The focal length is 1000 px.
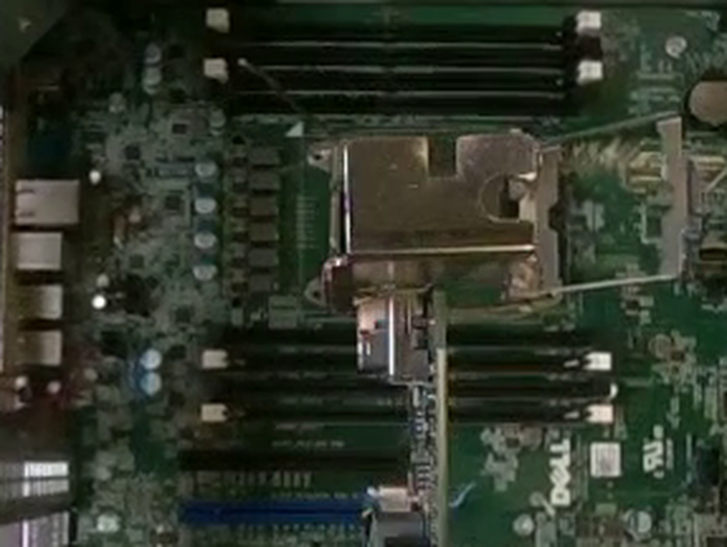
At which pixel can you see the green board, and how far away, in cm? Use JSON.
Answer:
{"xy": [626, 424], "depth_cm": 40.0}

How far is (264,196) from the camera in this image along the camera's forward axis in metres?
0.404

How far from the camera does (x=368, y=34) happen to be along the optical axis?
0.421m

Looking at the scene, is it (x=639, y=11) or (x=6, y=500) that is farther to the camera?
(x=639, y=11)

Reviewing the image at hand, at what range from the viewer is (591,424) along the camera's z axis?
1.305ft

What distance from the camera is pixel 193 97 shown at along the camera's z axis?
1.361 ft

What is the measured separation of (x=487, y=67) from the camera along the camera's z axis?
1.383 feet

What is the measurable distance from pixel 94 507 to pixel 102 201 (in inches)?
4.87

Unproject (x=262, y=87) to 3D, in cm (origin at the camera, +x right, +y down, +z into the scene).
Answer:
(-4.1, -7.4, 41.5)

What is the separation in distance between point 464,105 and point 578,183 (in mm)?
56

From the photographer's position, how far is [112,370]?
15.51 inches

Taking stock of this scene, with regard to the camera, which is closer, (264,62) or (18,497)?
(18,497)

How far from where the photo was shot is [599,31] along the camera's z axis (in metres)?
0.413

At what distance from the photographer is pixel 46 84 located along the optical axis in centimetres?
41.2

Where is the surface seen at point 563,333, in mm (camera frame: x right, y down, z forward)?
(80, 25, 404)

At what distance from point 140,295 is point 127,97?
8.2 cm

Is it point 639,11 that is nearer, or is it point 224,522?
point 224,522

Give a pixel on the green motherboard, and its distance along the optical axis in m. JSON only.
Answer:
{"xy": [700, 472], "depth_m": 0.396}
